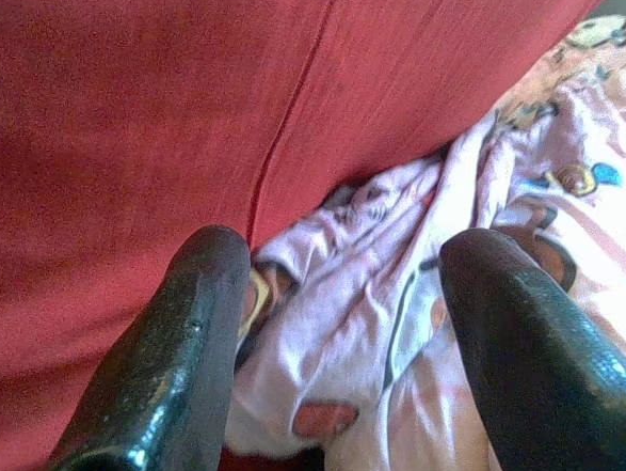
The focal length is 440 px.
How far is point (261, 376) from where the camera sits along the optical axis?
34.7 cm

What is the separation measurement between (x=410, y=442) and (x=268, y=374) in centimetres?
13.3

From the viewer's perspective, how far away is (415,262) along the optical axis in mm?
407

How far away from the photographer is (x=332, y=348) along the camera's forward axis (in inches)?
14.13

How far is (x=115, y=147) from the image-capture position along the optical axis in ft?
0.427

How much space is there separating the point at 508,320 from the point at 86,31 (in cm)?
10.8

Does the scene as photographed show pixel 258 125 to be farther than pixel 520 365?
Yes

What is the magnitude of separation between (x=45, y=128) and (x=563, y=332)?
4.82 inches

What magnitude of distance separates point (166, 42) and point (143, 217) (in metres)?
0.077

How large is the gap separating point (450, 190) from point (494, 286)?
42.5cm

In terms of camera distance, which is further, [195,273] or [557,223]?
[557,223]

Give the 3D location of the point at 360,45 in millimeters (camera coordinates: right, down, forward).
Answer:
(22, -87, 194)

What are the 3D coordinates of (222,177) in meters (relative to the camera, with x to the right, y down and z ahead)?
(-0.041, -0.026, 0.191)

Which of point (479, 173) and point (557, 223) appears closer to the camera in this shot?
point (557, 223)

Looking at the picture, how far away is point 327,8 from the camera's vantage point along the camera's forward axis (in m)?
0.149

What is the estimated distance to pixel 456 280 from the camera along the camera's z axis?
96 mm

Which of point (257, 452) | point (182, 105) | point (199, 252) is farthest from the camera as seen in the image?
point (257, 452)

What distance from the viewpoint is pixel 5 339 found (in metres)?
0.160

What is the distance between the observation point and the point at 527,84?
33.25 inches

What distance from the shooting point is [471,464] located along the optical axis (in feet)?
1.083

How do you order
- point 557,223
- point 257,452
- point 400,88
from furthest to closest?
point 557,223 → point 257,452 → point 400,88

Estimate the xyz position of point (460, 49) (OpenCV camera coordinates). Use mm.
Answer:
(110, -139, 316)

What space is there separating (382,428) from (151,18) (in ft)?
1.165
